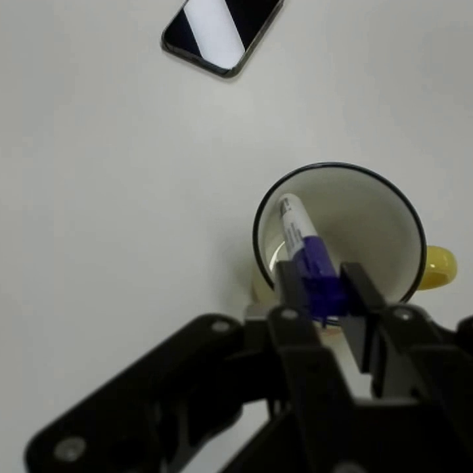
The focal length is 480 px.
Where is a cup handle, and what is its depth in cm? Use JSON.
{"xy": [441, 263], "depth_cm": 27.9}
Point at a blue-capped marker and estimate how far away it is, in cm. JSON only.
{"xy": [303, 244], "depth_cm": 18.4}
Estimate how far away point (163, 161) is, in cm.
37.6
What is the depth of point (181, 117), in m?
0.390
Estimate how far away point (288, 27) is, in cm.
42.3
